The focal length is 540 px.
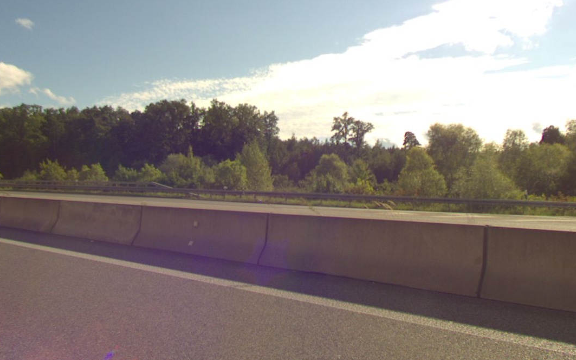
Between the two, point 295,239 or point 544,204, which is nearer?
point 295,239

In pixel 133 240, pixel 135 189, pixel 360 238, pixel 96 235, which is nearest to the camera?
pixel 360 238

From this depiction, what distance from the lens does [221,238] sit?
9221 millimetres

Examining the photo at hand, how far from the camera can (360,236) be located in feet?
24.5

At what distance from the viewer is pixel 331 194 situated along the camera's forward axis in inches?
1488

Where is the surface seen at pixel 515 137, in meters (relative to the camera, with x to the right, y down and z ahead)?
(28.63, -5.25, 68.18)

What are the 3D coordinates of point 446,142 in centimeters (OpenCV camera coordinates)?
(1324, -304, 4527)

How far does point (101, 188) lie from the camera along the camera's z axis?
48112mm

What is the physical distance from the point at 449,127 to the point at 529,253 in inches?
1630

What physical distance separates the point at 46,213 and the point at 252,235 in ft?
23.7

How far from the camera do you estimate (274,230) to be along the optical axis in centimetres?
848

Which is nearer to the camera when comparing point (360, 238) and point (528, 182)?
point (360, 238)

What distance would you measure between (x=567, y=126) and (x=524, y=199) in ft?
74.1

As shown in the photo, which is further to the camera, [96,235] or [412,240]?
[96,235]

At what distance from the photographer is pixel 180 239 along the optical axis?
32.6 ft

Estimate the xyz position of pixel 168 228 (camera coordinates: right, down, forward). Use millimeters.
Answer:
(-2258, 891, 10265)

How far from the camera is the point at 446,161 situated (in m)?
46.6

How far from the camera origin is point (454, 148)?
48.8m

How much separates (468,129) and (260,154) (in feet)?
91.0

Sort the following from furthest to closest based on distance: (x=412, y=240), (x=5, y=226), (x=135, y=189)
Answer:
(x=135, y=189)
(x=5, y=226)
(x=412, y=240)

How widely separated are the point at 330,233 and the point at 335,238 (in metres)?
0.11

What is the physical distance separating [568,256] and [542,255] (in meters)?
0.25

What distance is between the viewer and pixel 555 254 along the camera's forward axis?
5.86 metres
